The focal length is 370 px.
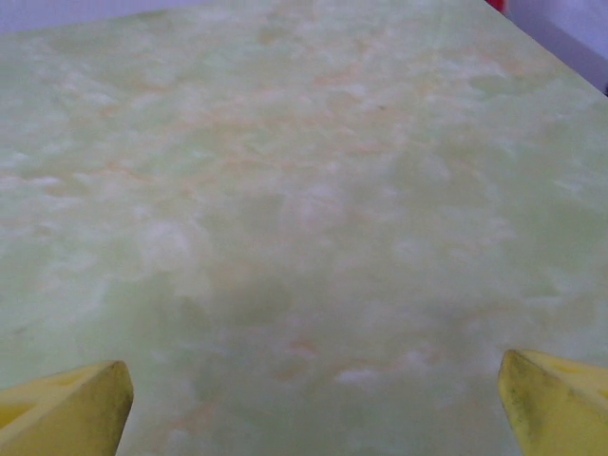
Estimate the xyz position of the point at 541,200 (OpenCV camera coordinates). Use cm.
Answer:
(12.0, -1.4, 18.7)

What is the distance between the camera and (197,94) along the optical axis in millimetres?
257

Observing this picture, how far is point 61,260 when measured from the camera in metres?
0.177

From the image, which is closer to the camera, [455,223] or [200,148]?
[455,223]

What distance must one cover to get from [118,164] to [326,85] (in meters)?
0.146

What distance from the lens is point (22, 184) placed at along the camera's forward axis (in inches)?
8.30

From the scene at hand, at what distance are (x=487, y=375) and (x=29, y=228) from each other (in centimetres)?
22.6

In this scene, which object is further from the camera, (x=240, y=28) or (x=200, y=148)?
(x=240, y=28)

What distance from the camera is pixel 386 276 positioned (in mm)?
165

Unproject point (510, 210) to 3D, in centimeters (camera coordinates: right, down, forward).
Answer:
(10.2, -0.9, 18.4)

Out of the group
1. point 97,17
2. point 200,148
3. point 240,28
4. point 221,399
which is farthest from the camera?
point 97,17

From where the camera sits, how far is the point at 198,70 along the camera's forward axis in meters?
0.277

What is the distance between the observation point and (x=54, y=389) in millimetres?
75

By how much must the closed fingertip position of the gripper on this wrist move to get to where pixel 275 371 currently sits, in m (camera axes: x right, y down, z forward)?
(-0.014, 0.019, 0.049)

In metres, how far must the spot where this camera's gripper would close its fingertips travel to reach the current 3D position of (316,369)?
0.052

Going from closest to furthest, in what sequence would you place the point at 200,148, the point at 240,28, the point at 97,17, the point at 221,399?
the point at 221,399 < the point at 200,148 < the point at 240,28 < the point at 97,17

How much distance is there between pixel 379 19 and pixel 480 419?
309mm

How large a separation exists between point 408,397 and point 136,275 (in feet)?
0.420

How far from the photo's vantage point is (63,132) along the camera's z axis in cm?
23.8

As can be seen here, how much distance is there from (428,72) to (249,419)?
246 millimetres

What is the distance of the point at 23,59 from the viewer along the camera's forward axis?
0.299m

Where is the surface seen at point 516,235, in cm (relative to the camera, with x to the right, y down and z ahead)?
(10.0, 0.3, 17.5)

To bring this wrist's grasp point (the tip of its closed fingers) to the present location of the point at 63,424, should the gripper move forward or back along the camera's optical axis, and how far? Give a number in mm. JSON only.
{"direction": "back", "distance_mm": 22}

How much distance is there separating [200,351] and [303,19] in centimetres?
29.2

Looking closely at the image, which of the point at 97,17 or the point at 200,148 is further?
the point at 97,17

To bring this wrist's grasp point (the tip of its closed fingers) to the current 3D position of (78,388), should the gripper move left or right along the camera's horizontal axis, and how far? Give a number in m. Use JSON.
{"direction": "left", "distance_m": 0.049}

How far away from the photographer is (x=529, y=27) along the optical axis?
32.9cm
